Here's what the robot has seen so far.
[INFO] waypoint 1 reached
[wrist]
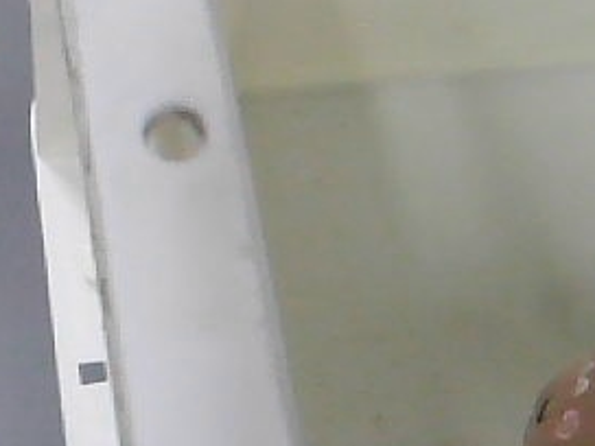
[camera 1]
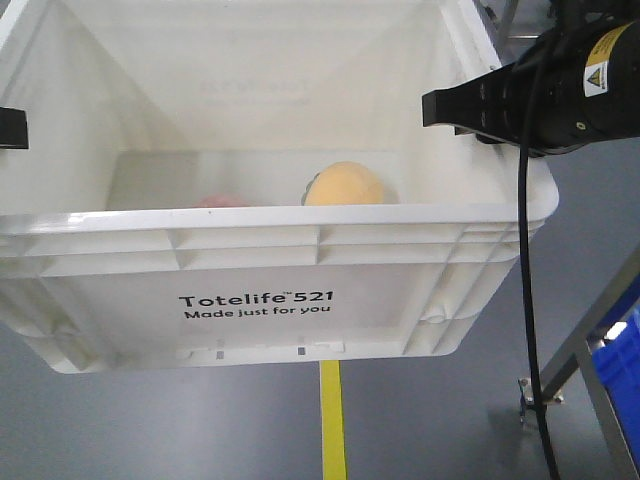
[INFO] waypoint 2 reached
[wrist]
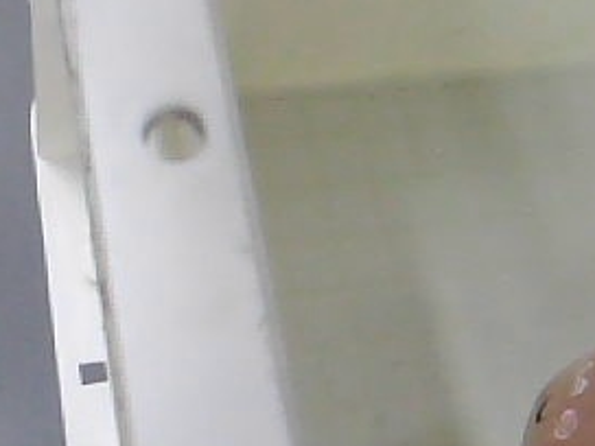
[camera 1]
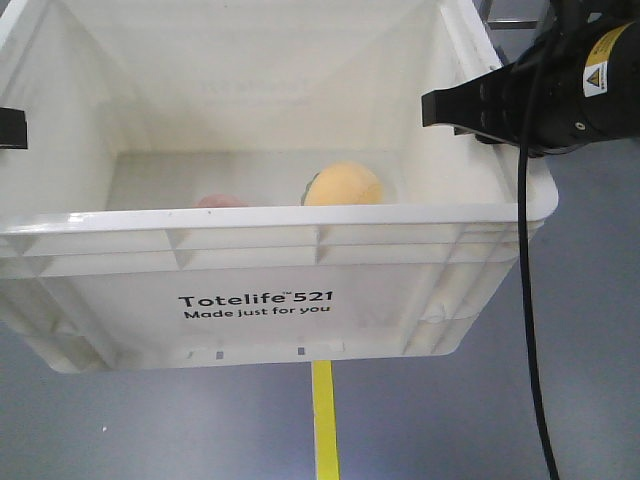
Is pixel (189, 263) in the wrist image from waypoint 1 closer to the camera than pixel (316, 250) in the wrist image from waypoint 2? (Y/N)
Y.

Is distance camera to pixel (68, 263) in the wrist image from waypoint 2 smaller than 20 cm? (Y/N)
N.

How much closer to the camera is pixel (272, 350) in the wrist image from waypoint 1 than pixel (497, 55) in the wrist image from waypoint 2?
28.1 cm.

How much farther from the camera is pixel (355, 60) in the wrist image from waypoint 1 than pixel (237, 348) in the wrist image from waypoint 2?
25.8 cm.

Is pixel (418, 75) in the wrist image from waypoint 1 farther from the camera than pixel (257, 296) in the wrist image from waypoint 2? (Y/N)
Y.

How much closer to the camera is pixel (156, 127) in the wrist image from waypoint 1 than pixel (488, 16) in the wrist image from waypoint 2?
25.0 cm.

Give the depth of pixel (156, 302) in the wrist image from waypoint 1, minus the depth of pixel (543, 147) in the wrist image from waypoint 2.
-28.0 cm.

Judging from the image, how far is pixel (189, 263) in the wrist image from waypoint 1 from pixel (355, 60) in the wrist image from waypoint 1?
26.0 cm.

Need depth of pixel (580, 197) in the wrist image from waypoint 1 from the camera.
35.6 cm.

